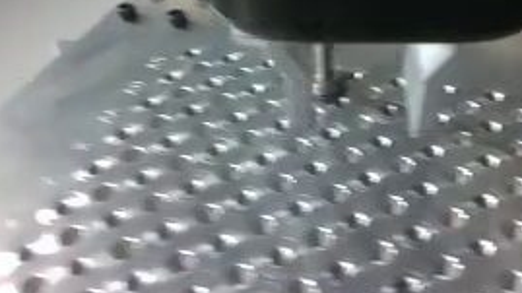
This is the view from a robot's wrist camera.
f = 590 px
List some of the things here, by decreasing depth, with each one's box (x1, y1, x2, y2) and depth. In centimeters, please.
1. black screw: [116, 4, 140, 23]; 31.1 cm
2. black screw: [167, 10, 190, 29]; 30.2 cm
3. silver metal bolt: [376, 241, 398, 262]; 18.6 cm
4. silver metal bolt: [440, 254, 466, 279]; 18.0 cm

